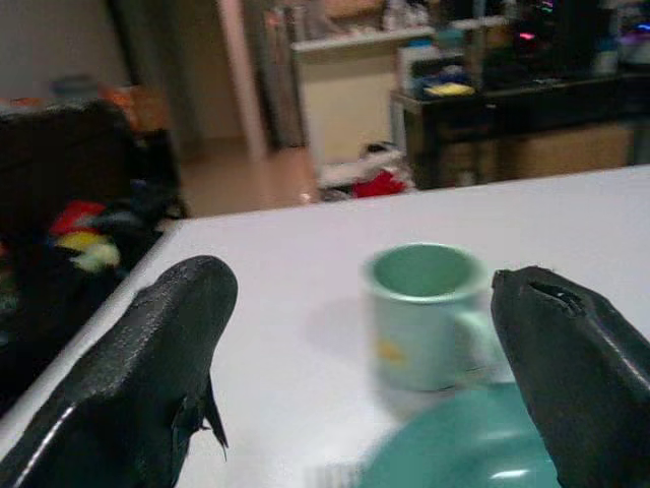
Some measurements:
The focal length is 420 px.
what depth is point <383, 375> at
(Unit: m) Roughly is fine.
Depth: 0.31 m.

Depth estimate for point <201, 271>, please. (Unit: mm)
It's 84 mm away.

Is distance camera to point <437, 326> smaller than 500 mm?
Yes

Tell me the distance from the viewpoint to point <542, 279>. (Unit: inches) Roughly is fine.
It's 3 in away.

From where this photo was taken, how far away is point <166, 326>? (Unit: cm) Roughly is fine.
Close to 7 cm.

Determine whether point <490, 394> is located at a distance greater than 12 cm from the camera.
Yes

